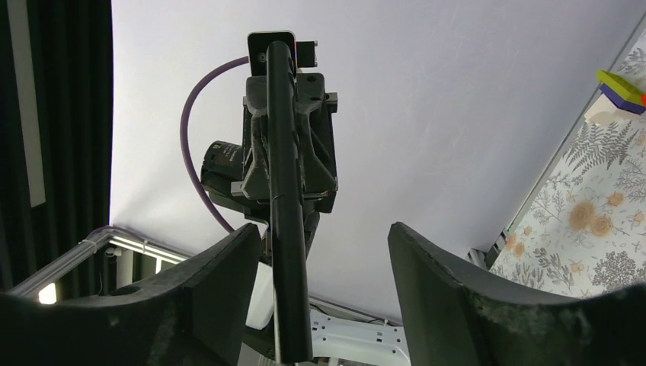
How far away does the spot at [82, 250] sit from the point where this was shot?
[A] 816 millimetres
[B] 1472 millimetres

A

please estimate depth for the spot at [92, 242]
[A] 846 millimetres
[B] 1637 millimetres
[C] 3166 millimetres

A

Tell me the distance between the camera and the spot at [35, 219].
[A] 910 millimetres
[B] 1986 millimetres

B

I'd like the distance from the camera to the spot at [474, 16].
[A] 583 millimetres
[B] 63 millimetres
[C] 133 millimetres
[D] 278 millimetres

A

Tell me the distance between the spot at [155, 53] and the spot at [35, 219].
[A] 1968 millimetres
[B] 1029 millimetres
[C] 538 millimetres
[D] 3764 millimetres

A

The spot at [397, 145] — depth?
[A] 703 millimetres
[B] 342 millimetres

A

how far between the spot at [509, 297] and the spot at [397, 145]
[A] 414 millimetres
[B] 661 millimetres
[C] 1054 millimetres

B

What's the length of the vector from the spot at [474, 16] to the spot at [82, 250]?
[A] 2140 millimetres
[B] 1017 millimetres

B

